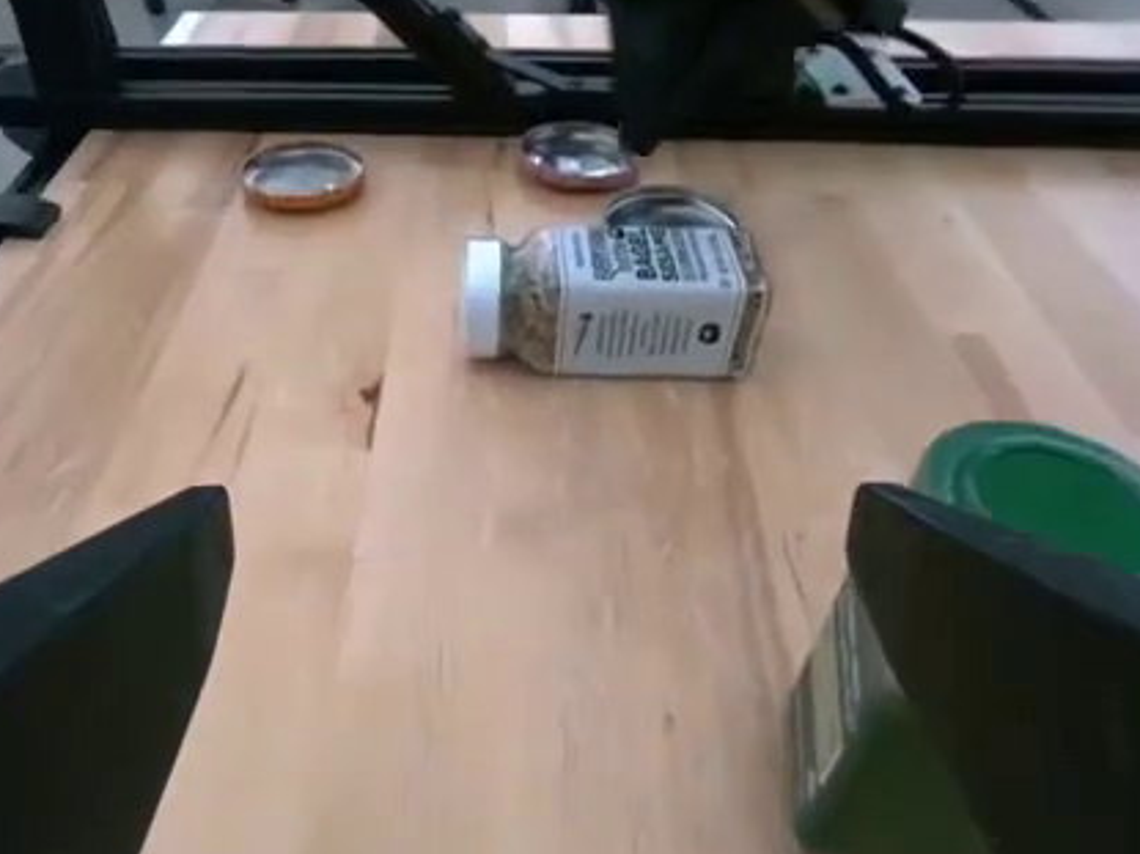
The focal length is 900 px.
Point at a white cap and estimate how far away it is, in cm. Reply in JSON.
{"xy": [484, 251], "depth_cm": 32.6}
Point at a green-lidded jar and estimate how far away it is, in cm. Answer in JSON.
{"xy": [883, 822], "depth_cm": 18.5}
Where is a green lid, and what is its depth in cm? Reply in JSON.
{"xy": [1028, 473], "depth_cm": 15.2}
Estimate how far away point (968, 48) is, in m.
0.555
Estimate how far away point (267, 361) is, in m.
0.342
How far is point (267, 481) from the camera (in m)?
0.295
